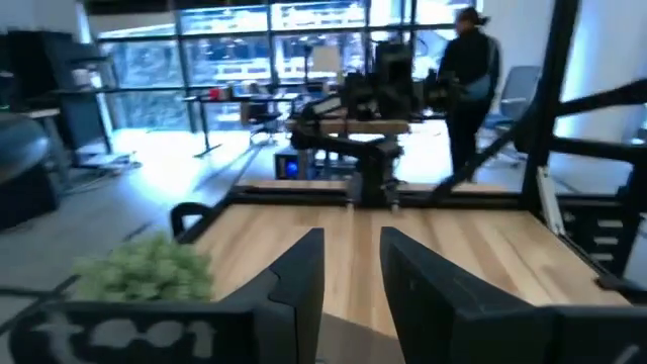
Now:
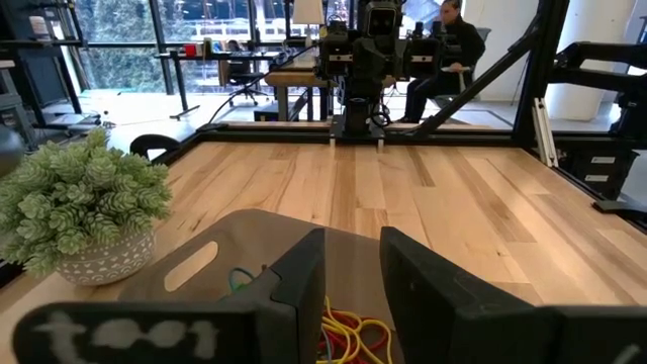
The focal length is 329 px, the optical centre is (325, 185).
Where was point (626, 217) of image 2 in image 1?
[627, 294]
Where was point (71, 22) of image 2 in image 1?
[109, 71]
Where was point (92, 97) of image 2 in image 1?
[122, 136]
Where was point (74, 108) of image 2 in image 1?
[105, 148]
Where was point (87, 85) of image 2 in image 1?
[118, 124]
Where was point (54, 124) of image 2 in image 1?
[87, 164]
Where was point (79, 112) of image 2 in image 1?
[110, 152]
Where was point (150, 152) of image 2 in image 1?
[186, 218]
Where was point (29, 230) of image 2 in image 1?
hidden
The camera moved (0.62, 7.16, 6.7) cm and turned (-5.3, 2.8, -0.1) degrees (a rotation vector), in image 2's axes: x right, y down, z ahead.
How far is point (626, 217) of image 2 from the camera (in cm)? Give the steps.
In image 1: (627, 294)
Lens distortion: small
Corrected for the turn = (627, 294) rotated by (5.3, -2.8, 0.1) degrees = (592, 258)
Shift in y = 258 − 217 = 41 px
Pixels from centre = 258 − 185 = 73 px
Depth = (focal length × move down − pixels from centre × move ahead) / shift = (329 × 7.16 − 73 × 6.7) / 41 = (2355.64 − 489.1) / 41 = 1866.54 / 41 = 45.5 cm
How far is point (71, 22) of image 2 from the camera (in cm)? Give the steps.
In image 1: (109, 71)
Lens distortion: small
Corrected for the turn = (109, 71) rotated by (5.3, -2.8, 0.1) degrees = (76, 30)
Shift in y = 30 − 22 = 8 px, too small to triangulate
Depth ≈ 382.8 cm
